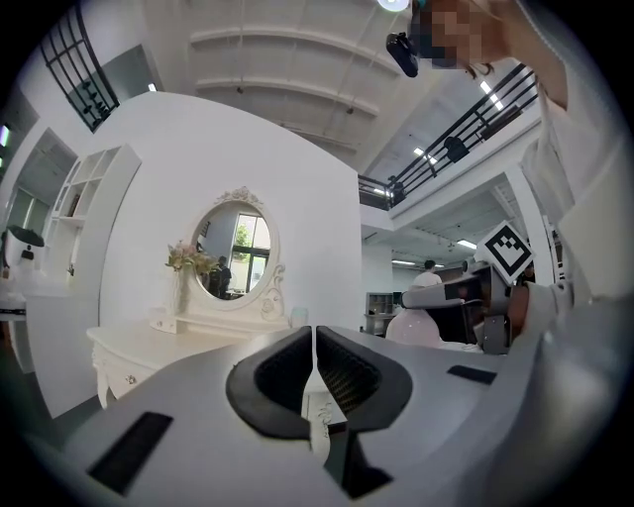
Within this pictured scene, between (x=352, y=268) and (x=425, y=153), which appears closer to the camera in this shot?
(x=352, y=268)

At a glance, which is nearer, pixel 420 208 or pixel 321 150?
pixel 321 150

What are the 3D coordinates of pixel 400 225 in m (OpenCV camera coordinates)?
(1.871, -0.636, 3.011)

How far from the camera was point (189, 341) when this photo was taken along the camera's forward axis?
51.8cm

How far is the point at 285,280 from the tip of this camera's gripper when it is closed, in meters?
0.734

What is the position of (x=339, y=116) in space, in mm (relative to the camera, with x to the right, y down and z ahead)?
(747, -4388, 3731)

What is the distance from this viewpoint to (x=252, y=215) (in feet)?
2.861

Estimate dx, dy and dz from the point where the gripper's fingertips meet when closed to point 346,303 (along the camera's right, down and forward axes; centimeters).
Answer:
(18.0, 25.4, 78.1)

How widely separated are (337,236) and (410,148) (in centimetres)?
534.9

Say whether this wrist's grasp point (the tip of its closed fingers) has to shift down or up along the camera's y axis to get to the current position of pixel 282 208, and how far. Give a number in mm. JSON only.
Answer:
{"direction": "up", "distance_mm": 342}

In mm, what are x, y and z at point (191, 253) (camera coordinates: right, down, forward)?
(-588, 0, 591)

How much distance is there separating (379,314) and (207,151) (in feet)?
16.654

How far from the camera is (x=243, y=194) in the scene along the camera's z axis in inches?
31.98

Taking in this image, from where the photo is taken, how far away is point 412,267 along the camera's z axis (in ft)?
15.597

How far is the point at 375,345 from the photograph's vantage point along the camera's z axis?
74 mm

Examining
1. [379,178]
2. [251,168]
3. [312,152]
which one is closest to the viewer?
[251,168]

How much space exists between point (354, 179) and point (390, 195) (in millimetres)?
3029

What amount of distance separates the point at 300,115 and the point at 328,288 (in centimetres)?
550.7

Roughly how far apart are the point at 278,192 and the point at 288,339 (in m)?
0.987

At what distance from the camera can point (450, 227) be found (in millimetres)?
2965

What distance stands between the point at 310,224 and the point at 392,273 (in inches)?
179.00

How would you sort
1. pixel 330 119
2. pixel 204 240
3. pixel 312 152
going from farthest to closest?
pixel 330 119, pixel 312 152, pixel 204 240

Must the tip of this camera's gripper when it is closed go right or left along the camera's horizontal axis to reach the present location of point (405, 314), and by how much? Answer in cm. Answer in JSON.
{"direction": "right", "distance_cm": 11.6}

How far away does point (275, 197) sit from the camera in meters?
0.914

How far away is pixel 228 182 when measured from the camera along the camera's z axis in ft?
2.808

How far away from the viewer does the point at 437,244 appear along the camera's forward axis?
3.592 m
